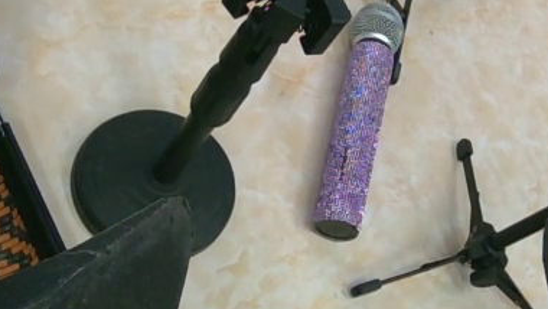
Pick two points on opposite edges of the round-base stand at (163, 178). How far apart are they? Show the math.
Real size ≈ 10.6 cm
Endpoints: (75, 161), (233, 193)
Size in the image = √((233 − 75)² + (193 − 161)²) = 161 px
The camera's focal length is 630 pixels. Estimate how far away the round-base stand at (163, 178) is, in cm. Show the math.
Distance = focal length × real size ÷ size in the image = 630 × 10.6 ÷ 161 = 41.5 cm
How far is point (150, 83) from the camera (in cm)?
47.0
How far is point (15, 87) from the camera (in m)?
0.41
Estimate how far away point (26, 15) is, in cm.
44.1
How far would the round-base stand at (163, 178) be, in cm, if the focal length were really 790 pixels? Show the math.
Distance = focal length × real size ÷ size in the image = 790 × 10.6 ÷ 161 = 52.0 cm
